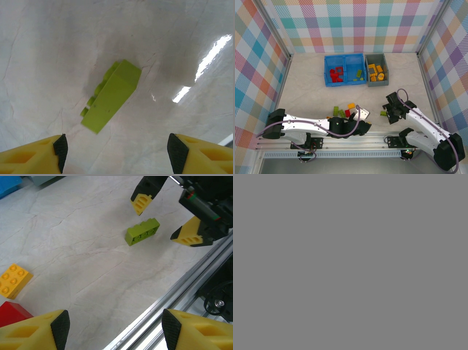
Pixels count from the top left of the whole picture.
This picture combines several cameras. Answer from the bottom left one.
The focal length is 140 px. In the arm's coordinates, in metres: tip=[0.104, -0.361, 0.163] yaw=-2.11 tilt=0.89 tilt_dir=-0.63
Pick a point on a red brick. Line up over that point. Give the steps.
Red brick: pixel (11, 312)
Spot straight below the gripper: (104, 324)
Offset right in the image: about -0.129 m
Offset up in the image: about 0.014 m
Image right, in the arm's axes = (cos(yaw), sin(yaw)) = (cos(-2.11), sin(-2.11)) = (-0.513, -0.858)
Image up, in the arm's axes = (-sin(yaw), cos(yaw)) = (0.858, -0.513)
Move = offset right * image right + offset up * image up = -0.129 * (-0.513, -0.858) + 0.014 * (0.858, -0.513) = (0.078, 0.104) m
Goal = tip + move = (0.104, -0.361) + (0.078, 0.104) = (0.182, -0.257) m
Length of the move = sqrt(0.078^2 + 0.104^2) = 0.130 m
Lined up before moving (within 0.02 m)? 0.130 >= 0.02, so no
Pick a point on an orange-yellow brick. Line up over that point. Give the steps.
Orange-yellow brick: pixel (11, 280)
Spot straight below the gripper: (104, 324)
Offset right in the image: about -0.146 m
Offset up in the image: about 0.062 m
Image right, in the arm's axes = (cos(yaw), sin(yaw)) = (cos(-2.11), sin(-2.11)) = (-0.513, -0.858)
Image up, in the arm's axes = (-sin(yaw), cos(yaw)) = (0.858, -0.513)
Move = offset right * image right + offset up * image up = -0.146 * (-0.513, -0.858) + 0.062 * (0.858, -0.513) = (0.128, 0.093) m
Goal = tip + move = (0.104, -0.361) + (0.128, 0.093) = (0.232, -0.268) m
Length of the move = sqrt(0.128^2 + 0.093^2) = 0.158 m
Lined up before moving (within 0.02 m)? 0.158 >= 0.02, so no
